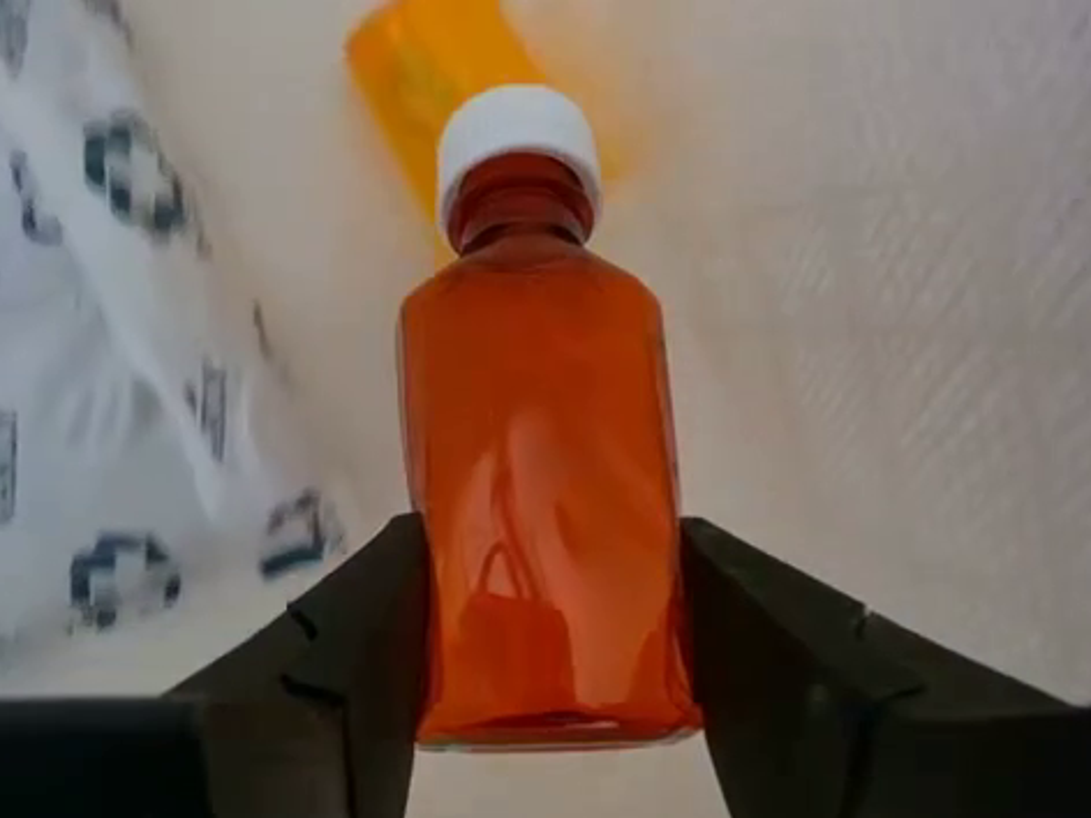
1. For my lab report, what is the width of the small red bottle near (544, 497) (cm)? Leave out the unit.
3
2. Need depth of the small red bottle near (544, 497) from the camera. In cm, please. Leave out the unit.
9
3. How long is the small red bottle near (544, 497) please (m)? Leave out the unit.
0.09
